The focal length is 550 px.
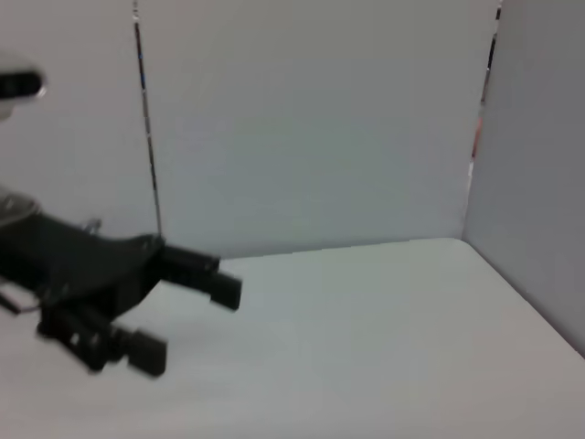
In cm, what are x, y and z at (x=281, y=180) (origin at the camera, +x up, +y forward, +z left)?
(5.0, 67.9, 2.0)

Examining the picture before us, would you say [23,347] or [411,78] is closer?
[23,347]

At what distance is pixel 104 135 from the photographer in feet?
1.999

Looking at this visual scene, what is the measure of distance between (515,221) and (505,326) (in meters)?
0.130

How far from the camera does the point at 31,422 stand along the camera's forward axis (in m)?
0.463

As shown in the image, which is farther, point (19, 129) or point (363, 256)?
point (363, 256)

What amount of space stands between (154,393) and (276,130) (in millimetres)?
318

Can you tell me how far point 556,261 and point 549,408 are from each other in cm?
16.6

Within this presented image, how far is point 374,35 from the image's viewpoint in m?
0.621

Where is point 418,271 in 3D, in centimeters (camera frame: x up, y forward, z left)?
(-6.2, 68.3, -14.7)

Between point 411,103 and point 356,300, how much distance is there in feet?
0.802

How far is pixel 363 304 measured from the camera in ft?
2.031

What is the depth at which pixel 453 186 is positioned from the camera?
73.3cm

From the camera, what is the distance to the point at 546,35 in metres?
0.579

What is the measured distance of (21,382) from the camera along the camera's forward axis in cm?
50.3

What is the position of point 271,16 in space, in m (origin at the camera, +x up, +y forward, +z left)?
(0.216, 0.589, 0.029)

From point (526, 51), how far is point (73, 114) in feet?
1.616

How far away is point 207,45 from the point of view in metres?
0.589

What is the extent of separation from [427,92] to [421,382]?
0.340 meters

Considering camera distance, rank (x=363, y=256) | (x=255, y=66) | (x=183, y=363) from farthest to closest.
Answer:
(x=363, y=256) → (x=255, y=66) → (x=183, y=363)

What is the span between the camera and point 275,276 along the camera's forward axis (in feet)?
2.176

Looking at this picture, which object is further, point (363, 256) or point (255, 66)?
point (363, 256)

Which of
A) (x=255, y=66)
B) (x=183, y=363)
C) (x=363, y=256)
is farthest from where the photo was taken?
(x=363, y=256)
